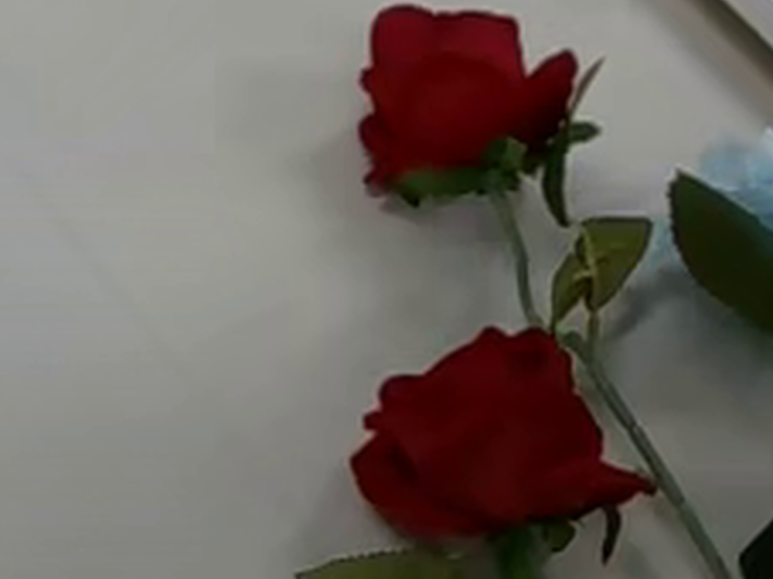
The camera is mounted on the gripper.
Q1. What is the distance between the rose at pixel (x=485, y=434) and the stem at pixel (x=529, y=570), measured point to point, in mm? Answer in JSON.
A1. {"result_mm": 55}

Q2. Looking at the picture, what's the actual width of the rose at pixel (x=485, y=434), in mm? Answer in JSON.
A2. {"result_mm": 75}

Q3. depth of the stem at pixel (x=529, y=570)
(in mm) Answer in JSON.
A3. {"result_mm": 449}

